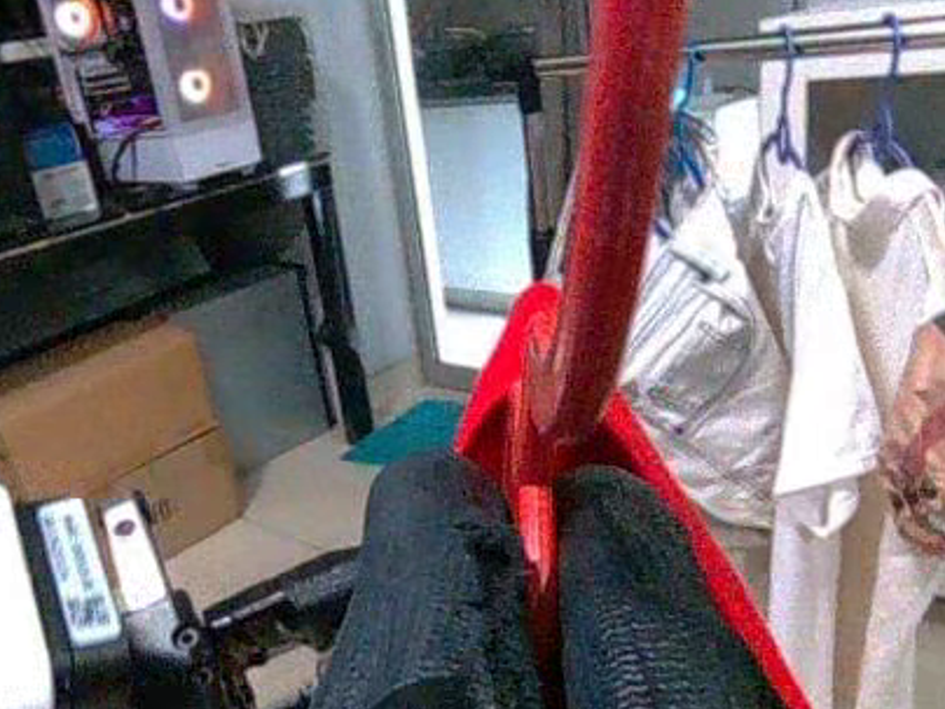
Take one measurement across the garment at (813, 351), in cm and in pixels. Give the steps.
True size ≈ 41.2 cm
Edge pixels: (801, 171), (834, 666)
Size in pixels = √((834 - 801)² + (666 - 171)²) = 496 px
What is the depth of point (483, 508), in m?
0.082
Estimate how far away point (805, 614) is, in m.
0.769
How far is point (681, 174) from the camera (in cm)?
83.4
